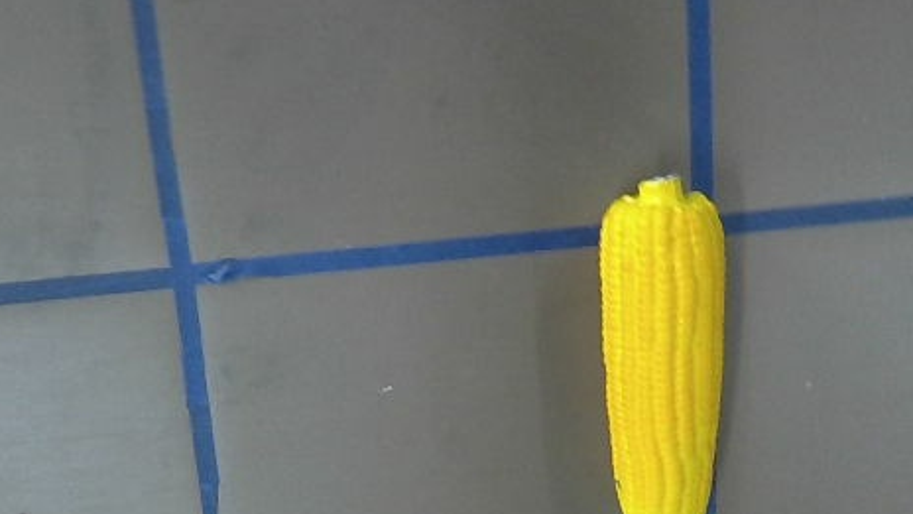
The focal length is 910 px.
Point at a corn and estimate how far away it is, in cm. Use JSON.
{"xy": [660, 233], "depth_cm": 37.0}
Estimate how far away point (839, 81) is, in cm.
39.9
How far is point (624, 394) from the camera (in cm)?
39.4
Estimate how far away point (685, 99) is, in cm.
40.1
